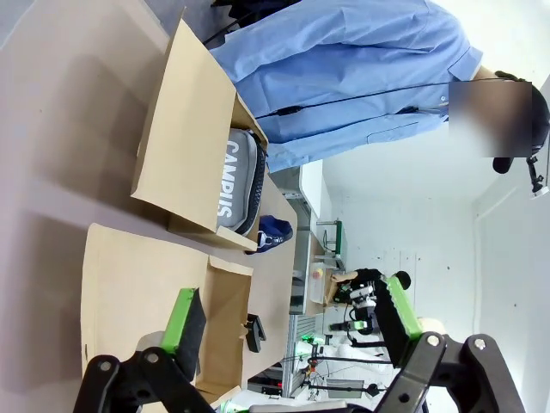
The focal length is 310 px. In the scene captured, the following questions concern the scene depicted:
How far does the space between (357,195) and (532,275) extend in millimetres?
2491

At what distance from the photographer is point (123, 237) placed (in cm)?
27.8

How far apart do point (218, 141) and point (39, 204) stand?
26.4 cm

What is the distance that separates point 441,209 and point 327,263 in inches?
90.33

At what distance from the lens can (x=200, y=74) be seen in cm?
38.4

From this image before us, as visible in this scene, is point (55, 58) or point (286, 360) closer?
point (55, 58)

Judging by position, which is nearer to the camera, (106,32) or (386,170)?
(106,32)

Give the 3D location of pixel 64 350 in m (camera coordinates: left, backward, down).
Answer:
(0.234, -0.266, 0.155)

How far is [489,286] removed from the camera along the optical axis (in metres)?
3.08

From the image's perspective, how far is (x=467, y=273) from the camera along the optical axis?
3402mm

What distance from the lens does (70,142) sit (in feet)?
0.94

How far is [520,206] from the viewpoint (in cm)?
266.4

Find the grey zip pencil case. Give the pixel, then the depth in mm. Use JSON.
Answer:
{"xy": [236, 184], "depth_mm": 563}

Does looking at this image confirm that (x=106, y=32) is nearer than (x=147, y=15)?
Yes

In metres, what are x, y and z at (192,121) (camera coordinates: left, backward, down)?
(0.105, -0.374, -0.113)

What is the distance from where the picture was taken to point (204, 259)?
1.341ft

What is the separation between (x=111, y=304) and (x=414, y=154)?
3.48m

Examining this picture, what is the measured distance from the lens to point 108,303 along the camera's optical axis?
252 mm
